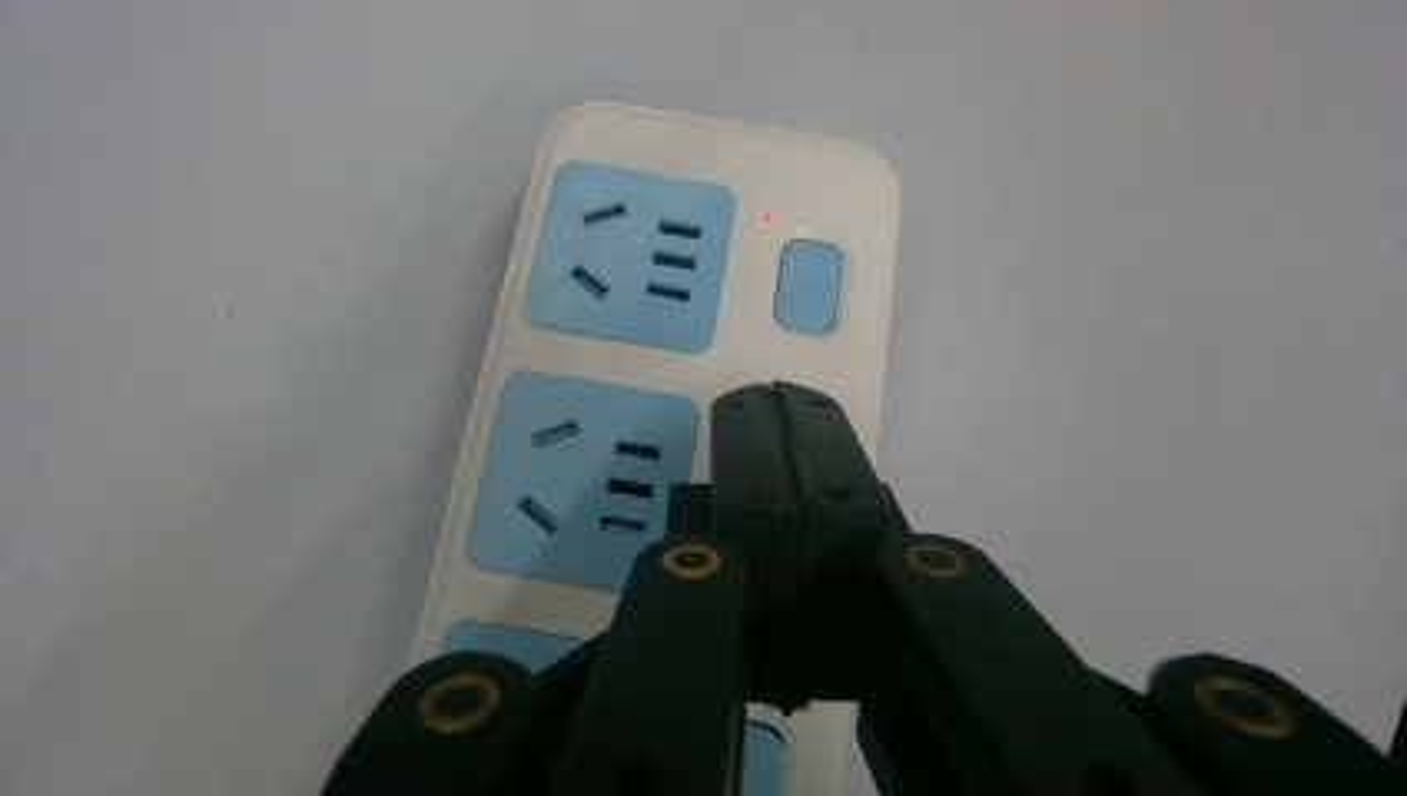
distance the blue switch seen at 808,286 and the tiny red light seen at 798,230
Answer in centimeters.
Estimated: 1.2 cm.
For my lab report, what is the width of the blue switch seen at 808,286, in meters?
About 0.012 m across.
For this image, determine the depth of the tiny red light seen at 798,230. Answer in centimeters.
13.6 cm from the camera.
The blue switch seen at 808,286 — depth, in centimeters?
About 13.4 cm.
